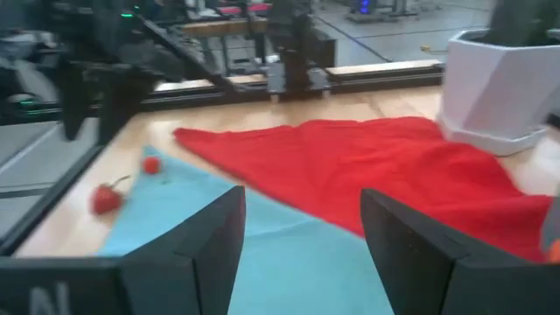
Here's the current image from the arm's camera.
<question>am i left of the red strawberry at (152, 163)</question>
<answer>no</answer>
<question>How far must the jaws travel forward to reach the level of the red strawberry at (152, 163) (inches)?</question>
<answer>10.5</answer>
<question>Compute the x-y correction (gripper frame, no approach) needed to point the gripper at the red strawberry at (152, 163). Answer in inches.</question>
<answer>left: 7.3, down: 3.6</answer>
